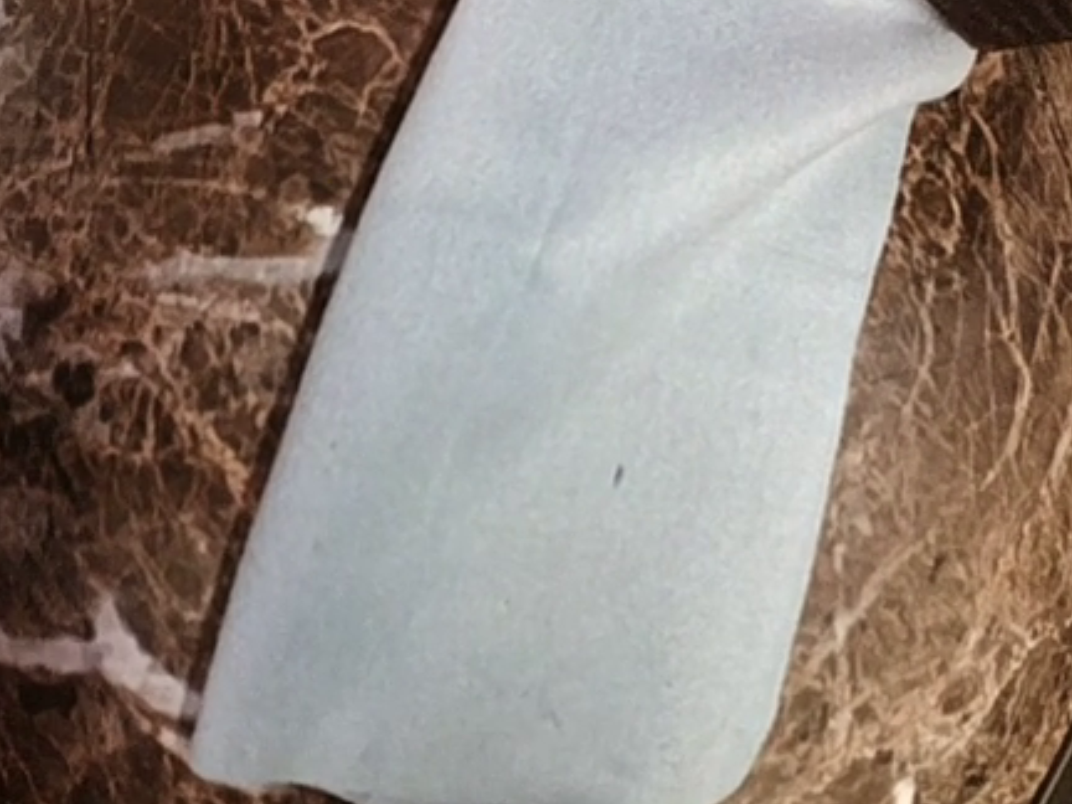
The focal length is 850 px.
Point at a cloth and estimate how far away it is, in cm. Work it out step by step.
Position in the image: (576, 338)
Edge pixels: (338, 280), (837, 431)
Span in the image = √((837 - 338)² + (431 - 280)²) = 521 px
Real span ≈ 6.5 cm
Distance = focal length · real span / span in the image = 850 · 6.5 / 521 = 10.6 cm
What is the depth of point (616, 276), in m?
0.098
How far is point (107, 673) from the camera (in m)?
0.094
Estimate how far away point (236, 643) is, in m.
0.094
